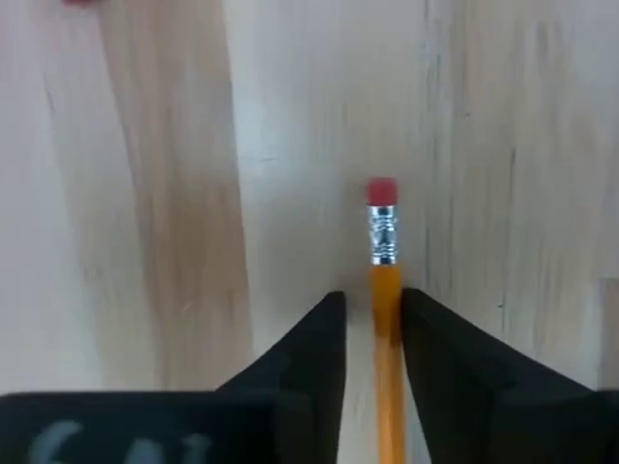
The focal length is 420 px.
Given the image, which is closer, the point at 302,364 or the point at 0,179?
the point at 302,364

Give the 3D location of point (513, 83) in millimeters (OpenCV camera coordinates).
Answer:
(39, -29, 78)

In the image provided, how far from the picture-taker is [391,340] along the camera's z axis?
0.094m

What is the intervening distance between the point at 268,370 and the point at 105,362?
0.057 meters

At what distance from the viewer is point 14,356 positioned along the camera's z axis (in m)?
0.103

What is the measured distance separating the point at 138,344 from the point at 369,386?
0.180 ft

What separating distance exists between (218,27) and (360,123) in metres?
0.032

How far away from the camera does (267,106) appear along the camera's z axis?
3.24 inches

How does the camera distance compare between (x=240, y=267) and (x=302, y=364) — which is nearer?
(x=302, y=364)

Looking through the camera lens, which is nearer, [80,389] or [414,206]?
[414,206]

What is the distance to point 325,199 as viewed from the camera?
3.31 inches

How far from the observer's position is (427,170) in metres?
0.082

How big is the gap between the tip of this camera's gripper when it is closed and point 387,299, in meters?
0.019

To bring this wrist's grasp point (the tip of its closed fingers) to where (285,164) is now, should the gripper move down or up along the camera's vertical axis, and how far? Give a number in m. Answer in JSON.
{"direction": "up", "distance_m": 0.033}

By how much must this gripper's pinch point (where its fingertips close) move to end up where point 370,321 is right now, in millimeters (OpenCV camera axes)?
(-3, 0, -16)

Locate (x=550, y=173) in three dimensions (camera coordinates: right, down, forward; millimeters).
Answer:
(49, -12, 82)

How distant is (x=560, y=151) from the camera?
0.081 m

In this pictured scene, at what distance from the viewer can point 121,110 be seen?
8.5 centimetres

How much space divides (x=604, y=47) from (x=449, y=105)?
30 mm

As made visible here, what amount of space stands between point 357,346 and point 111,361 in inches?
2.31

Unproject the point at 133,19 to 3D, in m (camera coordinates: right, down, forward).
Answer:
(-0.033, -0.040, 0.080)

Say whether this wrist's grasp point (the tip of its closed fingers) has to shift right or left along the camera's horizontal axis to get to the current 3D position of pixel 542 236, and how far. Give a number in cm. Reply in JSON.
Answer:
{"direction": "right", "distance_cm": 3.3}

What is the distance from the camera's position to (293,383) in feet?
0.197

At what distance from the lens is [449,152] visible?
8.1 cm

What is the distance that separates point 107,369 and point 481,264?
0.090 metres
